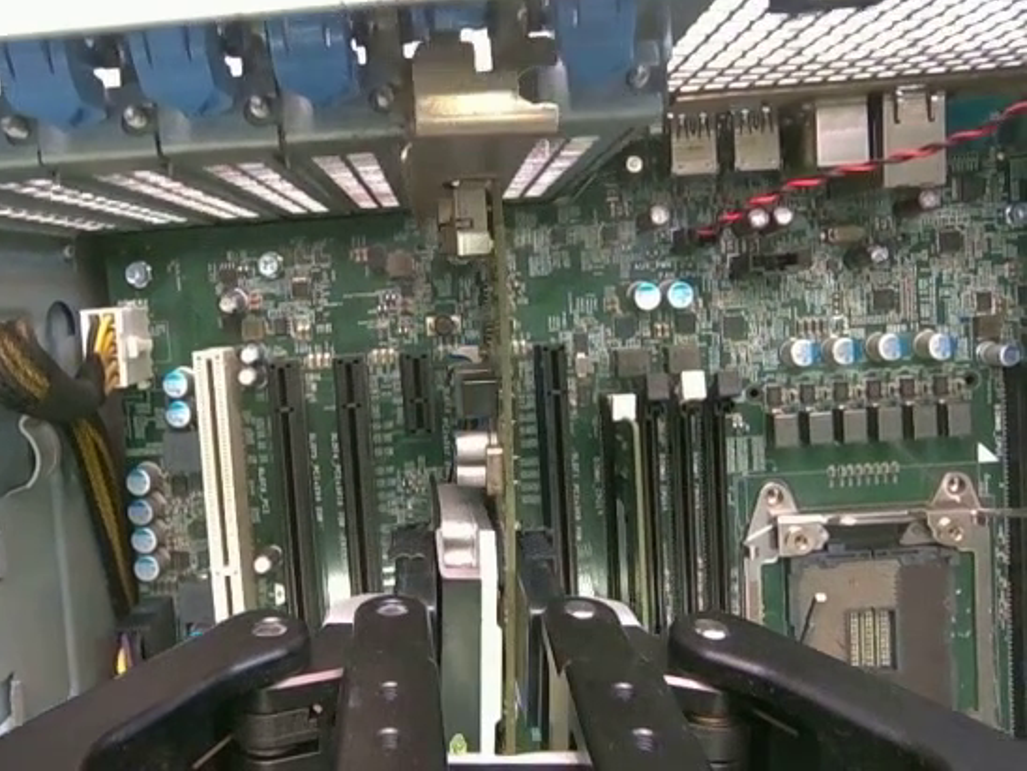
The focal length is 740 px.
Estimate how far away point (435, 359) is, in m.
0.23
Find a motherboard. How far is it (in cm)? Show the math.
Pixel: (761, 424)
Edge pixels: (126, 428), (1012, 428)
Apparent span = 1012 - 126 = 886 px
Actual span: about 27.5 cm
Depth = focal length * actual span / apparent span = 740 * 27.5 / 886 = 23.0 cm
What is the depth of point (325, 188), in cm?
17.0
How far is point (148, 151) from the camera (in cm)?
12.0
